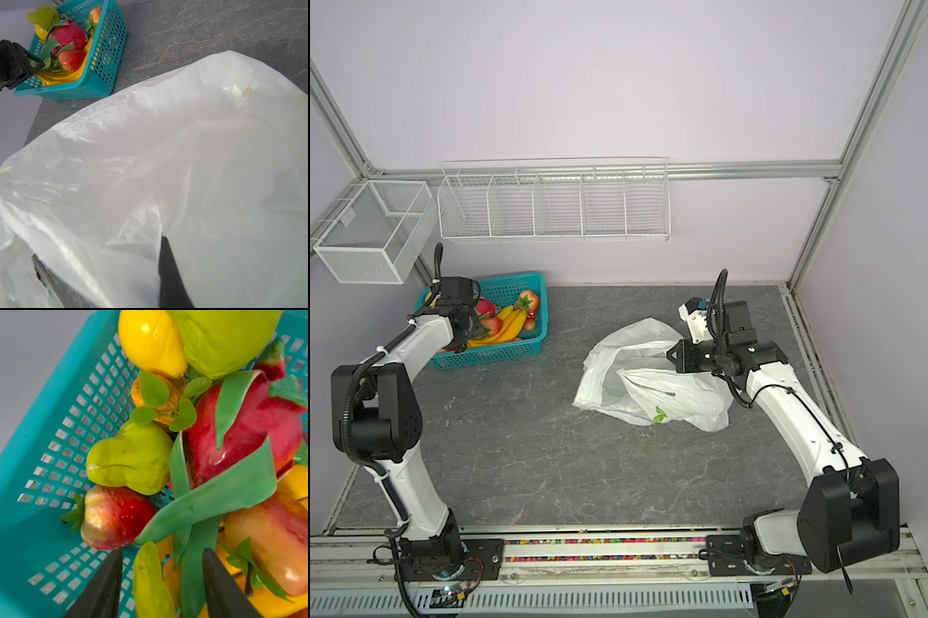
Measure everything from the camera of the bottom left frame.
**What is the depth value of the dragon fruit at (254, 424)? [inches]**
4.3 in

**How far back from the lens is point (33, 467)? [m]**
0.132 m

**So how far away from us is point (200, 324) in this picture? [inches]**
3.9 in

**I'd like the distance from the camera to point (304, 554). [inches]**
4.0 in

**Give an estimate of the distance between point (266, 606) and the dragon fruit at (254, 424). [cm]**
12.7 cm

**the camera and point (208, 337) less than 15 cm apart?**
Yes

